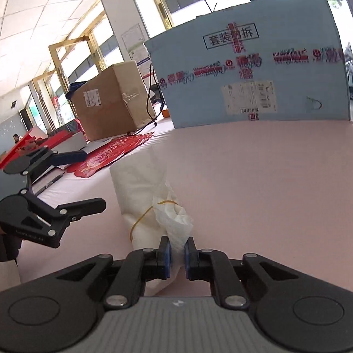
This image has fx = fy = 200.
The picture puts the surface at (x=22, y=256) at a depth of 25.6 cm.
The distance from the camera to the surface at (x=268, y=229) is 16.6 cm.
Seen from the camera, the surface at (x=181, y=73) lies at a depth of 47.7 cm.
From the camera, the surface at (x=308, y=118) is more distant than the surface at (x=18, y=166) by 14.2 cm.
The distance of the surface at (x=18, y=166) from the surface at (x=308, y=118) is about 52.6 cm.
